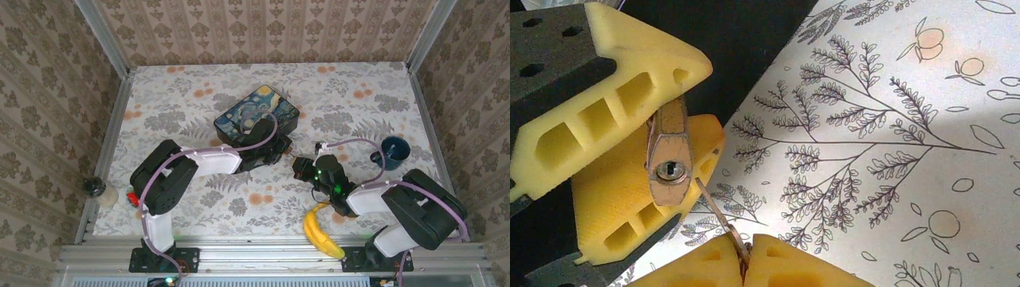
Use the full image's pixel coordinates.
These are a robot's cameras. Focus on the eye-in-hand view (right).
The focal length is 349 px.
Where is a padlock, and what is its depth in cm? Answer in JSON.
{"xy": [668, 143], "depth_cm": 9.2}
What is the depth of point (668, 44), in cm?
10.2
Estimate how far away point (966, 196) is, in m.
0.11
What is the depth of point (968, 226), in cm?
10.6
